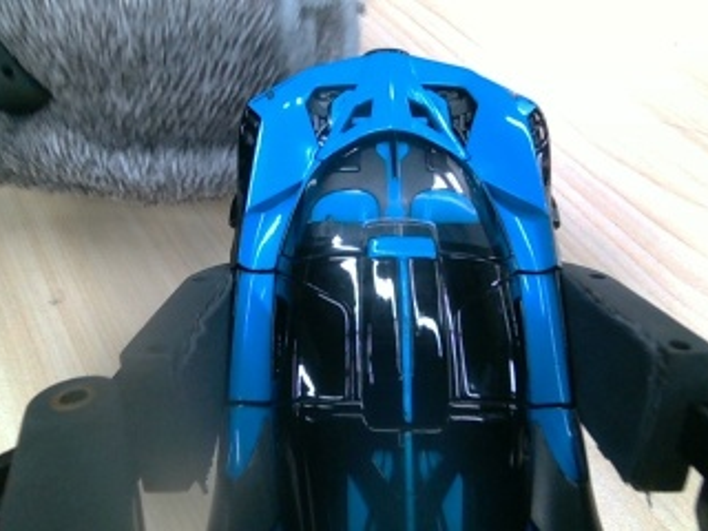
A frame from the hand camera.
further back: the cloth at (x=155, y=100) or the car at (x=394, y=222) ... cloth
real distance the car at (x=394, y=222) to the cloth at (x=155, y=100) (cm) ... 10.0
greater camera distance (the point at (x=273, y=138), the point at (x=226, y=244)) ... point at (x=226, y=244)
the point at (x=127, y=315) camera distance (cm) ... 17.2
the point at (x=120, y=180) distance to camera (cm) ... 15.4
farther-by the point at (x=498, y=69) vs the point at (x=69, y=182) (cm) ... 7.9
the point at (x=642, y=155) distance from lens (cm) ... 20.7
